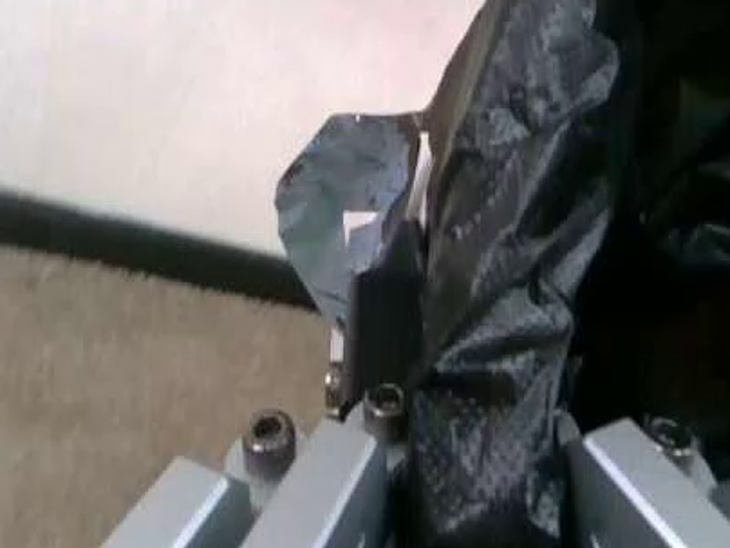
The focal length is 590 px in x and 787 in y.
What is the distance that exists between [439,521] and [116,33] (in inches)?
18.31

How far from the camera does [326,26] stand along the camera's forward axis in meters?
0.490

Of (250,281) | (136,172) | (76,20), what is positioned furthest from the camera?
(250,281)

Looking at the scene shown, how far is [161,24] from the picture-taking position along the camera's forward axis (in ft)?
1.526

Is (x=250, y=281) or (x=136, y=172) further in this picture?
(x=250, y=281)

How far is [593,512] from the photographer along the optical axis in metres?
0.084

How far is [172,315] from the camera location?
1.994 feet

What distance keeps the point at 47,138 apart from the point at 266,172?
190 millimetres

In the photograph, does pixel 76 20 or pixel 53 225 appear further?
pixel 53 225

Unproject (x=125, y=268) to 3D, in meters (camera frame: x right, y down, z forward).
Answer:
(-0.246, -0.004, 0.601)

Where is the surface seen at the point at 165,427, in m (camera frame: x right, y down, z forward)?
(-0.185, 0.107, 0.546)

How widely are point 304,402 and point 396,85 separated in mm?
268

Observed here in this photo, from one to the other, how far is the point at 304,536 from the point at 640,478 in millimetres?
46

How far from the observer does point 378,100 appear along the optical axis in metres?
0.540

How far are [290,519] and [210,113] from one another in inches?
18.97

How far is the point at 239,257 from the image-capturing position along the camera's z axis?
2.043 feet

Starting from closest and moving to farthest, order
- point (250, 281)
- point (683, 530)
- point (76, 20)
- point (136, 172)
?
point (683, 530)
point (76, 20)
point (136, 172)
point (250, 281)

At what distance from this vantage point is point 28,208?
21.20 inches

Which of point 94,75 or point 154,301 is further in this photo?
point 154,301

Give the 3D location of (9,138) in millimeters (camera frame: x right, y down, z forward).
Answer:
(-303, -87, 496)

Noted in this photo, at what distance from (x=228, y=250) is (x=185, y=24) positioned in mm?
196

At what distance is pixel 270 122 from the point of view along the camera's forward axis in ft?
1.754

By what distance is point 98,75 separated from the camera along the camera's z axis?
1.576 ft
